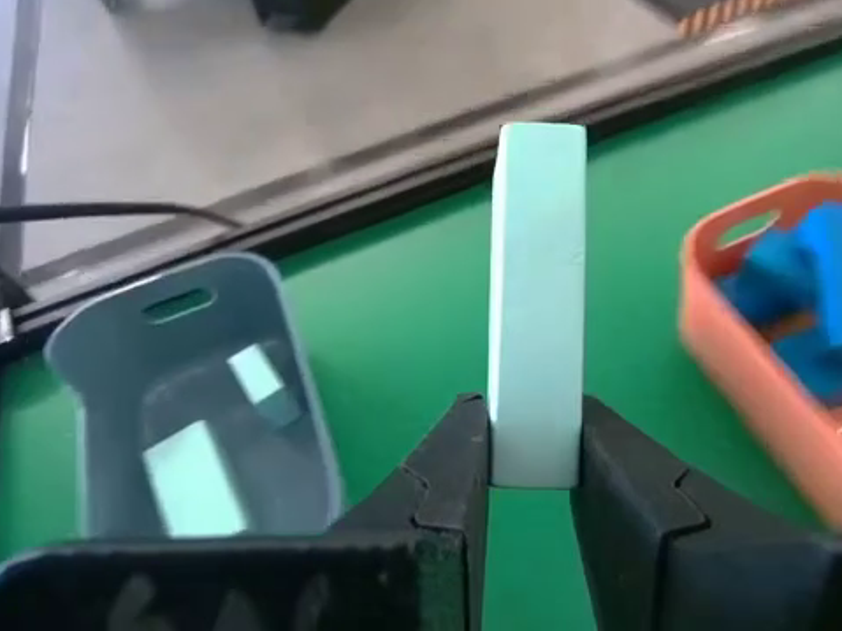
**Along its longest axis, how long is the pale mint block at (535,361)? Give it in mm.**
roughly 62 mm

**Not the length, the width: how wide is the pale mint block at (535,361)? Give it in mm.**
roughly 16 mm

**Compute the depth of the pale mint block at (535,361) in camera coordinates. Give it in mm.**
roughly 93 mm

